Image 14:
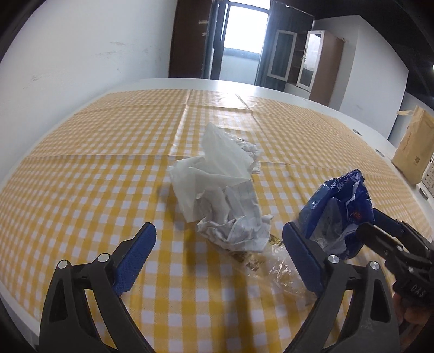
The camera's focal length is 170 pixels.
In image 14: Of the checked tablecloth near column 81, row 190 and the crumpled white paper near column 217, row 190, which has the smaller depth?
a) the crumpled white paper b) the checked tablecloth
a) the crumpled white paper

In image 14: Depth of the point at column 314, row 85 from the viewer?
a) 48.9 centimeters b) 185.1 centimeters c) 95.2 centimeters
b) 185.1 centimeters

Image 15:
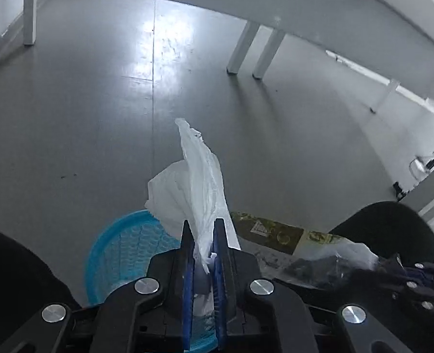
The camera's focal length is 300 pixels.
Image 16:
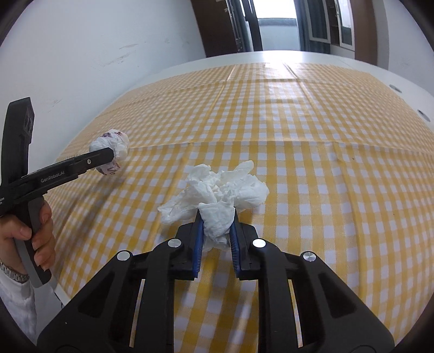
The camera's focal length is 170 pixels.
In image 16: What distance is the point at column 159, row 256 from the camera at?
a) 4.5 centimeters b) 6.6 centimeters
b) 6.6 centimeters

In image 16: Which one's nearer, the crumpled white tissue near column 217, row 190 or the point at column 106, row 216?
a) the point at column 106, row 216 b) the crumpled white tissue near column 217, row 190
b) the crumpled white tissue near column 217, row 190

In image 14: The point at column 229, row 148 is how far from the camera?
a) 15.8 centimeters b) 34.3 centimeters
a) 15.8 centimeters

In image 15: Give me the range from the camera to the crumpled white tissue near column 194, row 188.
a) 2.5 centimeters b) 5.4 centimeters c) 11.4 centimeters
c) 11.4 centimeters

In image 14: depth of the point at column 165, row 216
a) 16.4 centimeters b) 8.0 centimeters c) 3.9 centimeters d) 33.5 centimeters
a) 16.4 centimeters

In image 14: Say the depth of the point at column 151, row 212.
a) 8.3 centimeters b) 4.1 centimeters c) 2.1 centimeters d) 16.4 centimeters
d) 16.4 centimeters

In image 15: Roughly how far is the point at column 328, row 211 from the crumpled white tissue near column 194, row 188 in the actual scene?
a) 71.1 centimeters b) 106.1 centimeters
b) 106.1 centimeters

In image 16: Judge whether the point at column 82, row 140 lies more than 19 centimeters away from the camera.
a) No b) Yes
b) Yes

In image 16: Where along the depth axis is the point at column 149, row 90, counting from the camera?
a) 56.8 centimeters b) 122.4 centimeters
a) 56.8 centimeters

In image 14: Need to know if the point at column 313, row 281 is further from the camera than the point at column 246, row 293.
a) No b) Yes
a) No

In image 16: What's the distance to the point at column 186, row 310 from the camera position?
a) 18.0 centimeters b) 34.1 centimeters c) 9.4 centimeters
c) 9.4 centimeters

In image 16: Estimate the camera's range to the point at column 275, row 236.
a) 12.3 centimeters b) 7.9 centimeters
a) 12.3 centimeters

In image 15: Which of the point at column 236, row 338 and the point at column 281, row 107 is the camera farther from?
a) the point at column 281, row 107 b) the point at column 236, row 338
a) the point at column 281, row 107

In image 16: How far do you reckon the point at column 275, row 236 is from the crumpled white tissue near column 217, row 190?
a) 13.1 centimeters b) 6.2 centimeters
b) 6.2 centimeters

